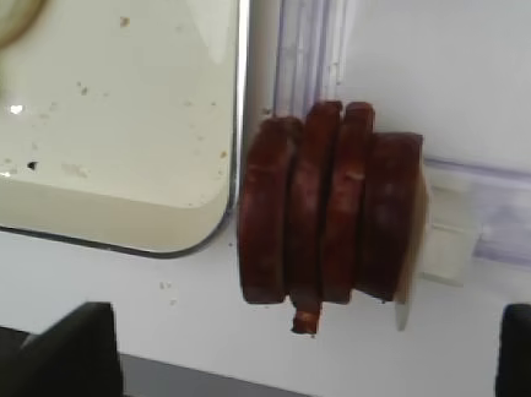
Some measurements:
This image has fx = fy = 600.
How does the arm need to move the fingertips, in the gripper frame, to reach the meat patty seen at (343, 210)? right 0.9 cm, up 1.3 cm, forward 3.9 cm
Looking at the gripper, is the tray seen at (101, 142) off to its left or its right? left
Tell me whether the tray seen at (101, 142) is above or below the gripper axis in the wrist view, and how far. up 0.6 cm
